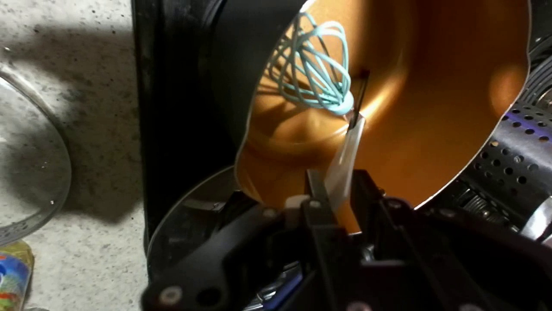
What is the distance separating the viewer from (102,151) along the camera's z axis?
1.177ft

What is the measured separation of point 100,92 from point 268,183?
198 millimetres

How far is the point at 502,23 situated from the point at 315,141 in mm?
207

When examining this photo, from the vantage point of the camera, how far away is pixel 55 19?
278mm

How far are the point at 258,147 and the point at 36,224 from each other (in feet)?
0.875

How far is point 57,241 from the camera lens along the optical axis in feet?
1.328

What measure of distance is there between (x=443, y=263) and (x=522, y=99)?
0.505 metres

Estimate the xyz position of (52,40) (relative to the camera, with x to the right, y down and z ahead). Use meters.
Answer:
(-0.204, -0.104, 0.287)

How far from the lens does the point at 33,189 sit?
358 mm

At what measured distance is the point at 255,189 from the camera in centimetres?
22.8

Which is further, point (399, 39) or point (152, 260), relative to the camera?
point (152, 260)

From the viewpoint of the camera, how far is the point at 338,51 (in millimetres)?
317

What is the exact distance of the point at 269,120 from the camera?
34.7 cm

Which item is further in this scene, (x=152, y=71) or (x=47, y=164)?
(x=47, y=164)

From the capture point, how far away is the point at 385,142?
361 mm

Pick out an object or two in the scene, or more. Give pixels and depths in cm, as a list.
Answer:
- pot (444, 108): 31.4 cm

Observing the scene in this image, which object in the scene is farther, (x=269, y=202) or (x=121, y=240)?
(x=121, y=240)

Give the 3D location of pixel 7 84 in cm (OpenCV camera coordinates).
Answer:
(-24.8, -6.6, 29.0)
